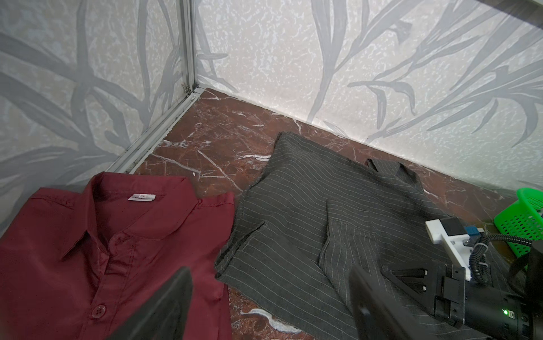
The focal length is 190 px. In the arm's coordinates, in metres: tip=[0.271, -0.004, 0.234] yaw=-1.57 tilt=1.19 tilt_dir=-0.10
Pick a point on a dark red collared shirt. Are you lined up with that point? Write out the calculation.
Dark red collared shirt: pixel (93, 248)
Going straight down, the gripper lands at: (227, 321)
Gap right in the picture ≈ -0.179 m
Gap up in the picture ≈ 0.066 m
Picture right, in the arm's axes = (cos(yaw), sin(yaw)) = (cos(-1.57), sin(-1.57)) = (0.001, -1.000)
Picture up, in the arm's axes = (-sin(yaw), cos(yaw)) = (1.000, 0.001)
Move = gap right × picture right + gap up × picture up = -0.179 × (0.001, -1.000) + 0.066 × (1.000, 0.001) = (0.066, 0.179) m
Target = tip + move = (0.271, -0.004) + (0.066, 0.179) = (0.337, 0.175) m
Distance to move = √(0.066² + 0.179²) = 0.191 m
Lined up (within 0.02 m)? 0.191 ≥ 0.02, so no
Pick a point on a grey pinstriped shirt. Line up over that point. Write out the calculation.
Grey pinstriped shirt: pixel (329, 214)
Going straight down, the gripper lands at: (227, 321)
Gap right in the picture ≈ 0.190 m
Gap up in the picture ≈ 0.174 m
Picture right, in the arm's axes = (cos(yaw), sin(yaw)) = (cos(-1.57), sin(-1.57)) = (0.001, -1.000)
Picture up, in the arm's axes = (-sin(yaw), cos(yaw)) = (1.000, 0.001)
Move = gap right × picture right + gap up × picture up = 0.190 × (0.001, -1.000) + 0.174 × (1.000, 0.001) = (0.174, -0.190) m
Target = tip + move = (0.271, -0.004) + (0.174, -0.190) = (0.445, -0.194) m
Distance to move = √(0.174² + (-0.190)²) = 0.258 m
Lined up before moving (within 0.02 m)? 0.258 ≥ 0.02, so no
